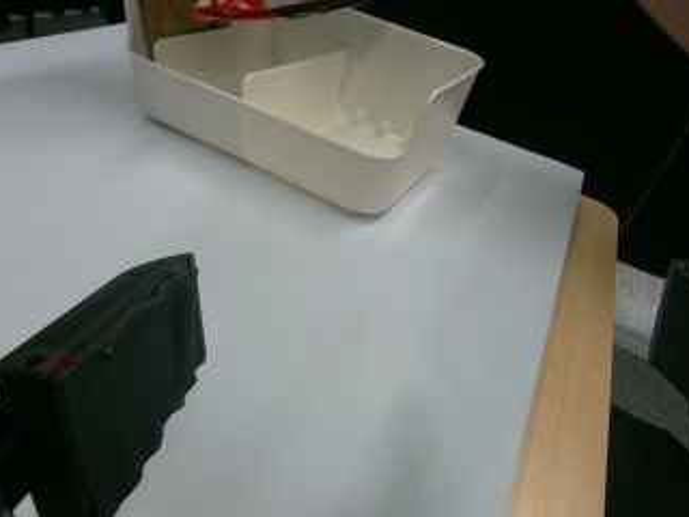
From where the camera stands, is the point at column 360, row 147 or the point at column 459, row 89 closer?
The nearer one is the point at column 459, row 89.

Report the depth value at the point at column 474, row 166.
I'd say 40.9 centimetres.

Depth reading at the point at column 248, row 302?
That's 24.5 centimetres.

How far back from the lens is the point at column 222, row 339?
That's 22.5 centimetres.

